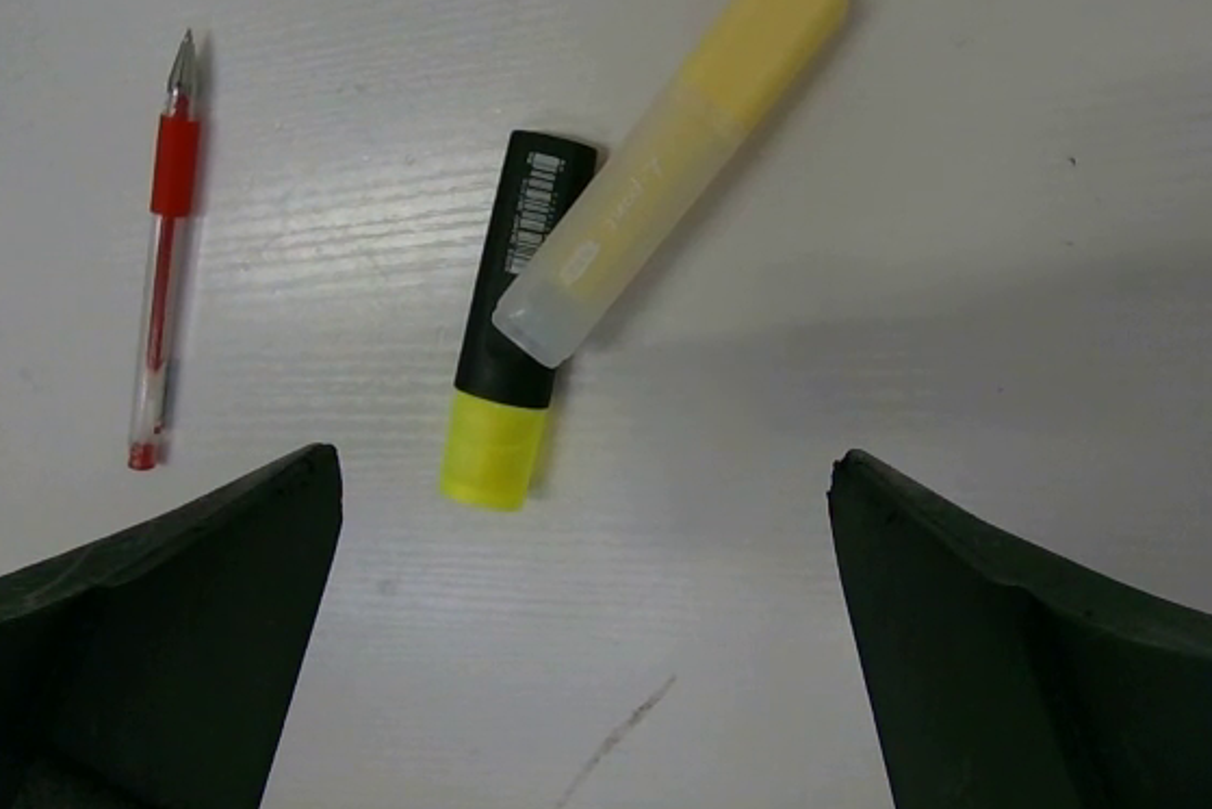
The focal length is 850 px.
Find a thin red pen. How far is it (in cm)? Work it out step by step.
Pixel: (178, 131)
Endpoints: (141, 470), (190, 30)
Size in the image = sqrt((190 - 141)**2 + (470 - 30)**2) = 443 px
Real size ~ 13.7 cm
Depth = focal length * real size / size in the image = 850 * 13.7 / 443 = 26.3 cm
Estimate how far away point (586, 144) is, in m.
0.23
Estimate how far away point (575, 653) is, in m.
0.26
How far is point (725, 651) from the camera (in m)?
0.25
